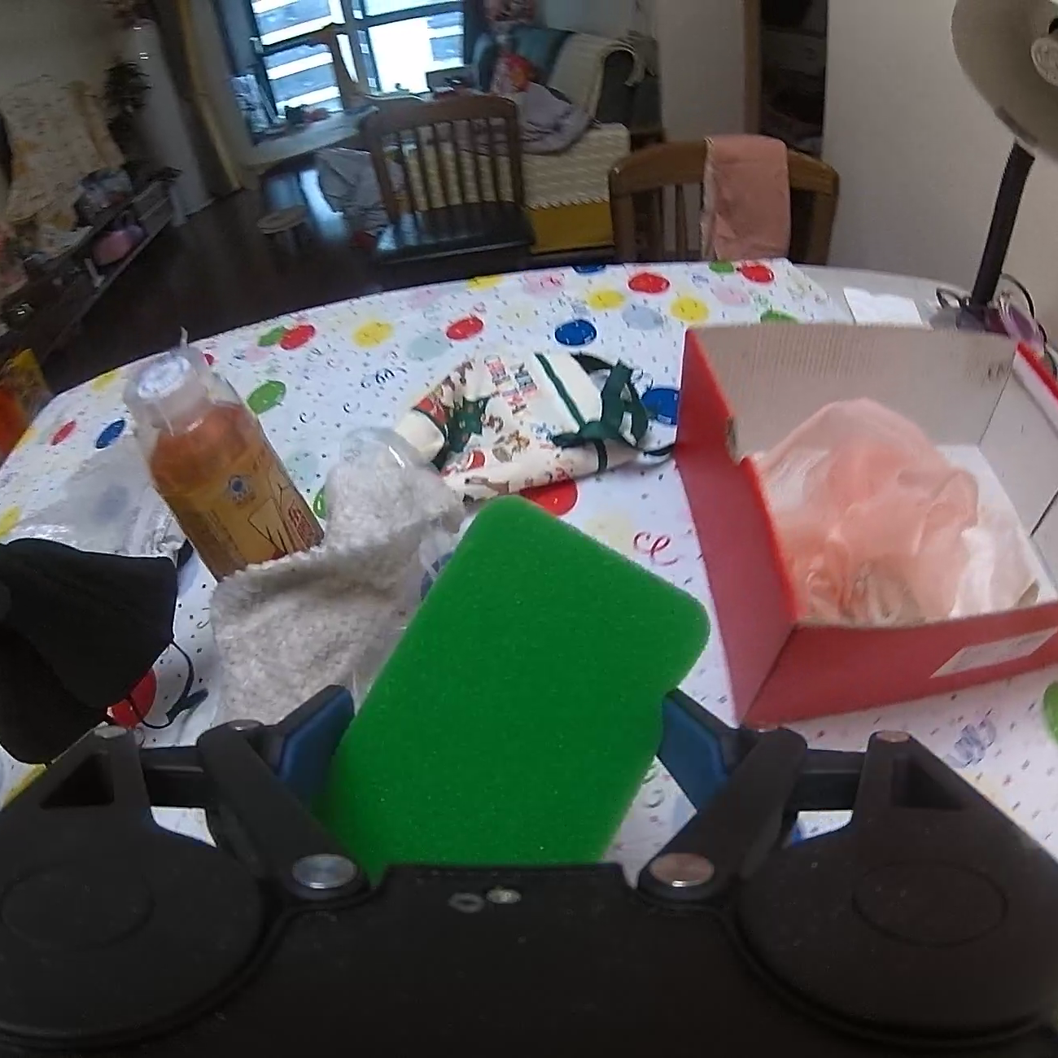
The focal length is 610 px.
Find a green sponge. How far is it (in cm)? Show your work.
Pixel: (535, 668)
Edge pixels: (391, 655), (636, 794)
Size in the image = √((636 − 391)² + (794 − 655)²) = 282 px
Physical size ≈ 6.4 cm
Distance = focal length × physical size / size in the image = 610 × 6.4 / 282 = 13.8 cm
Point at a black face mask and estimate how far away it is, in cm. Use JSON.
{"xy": [72, 627], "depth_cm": 22.9}
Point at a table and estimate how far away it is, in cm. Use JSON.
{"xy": [601, 505], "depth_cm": 38.7}
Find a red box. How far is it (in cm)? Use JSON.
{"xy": [763, 587], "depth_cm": 23.8}
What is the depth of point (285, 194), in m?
2.91
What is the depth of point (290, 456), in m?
0.46
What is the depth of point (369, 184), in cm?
205.8
